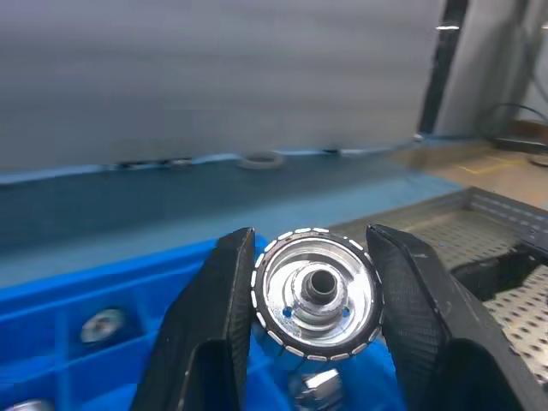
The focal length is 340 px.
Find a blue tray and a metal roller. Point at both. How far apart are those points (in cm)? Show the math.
Blue tray: pixel (74, 367), depth ≈ 20.6 cm
Metal roller: pixel (317, 294), depth ≈ 8.5 cm
Offset across the image ≈ 15.7 cm
Depth offset = 20.6 - 8.5 = 12.1 cm
Distance = √(offset across the image² + depth offset²) = √(15.7² + 12.1²) = 19.8 cm
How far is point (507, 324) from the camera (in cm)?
30.7
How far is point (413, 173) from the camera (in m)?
0.721
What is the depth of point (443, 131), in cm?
99.9
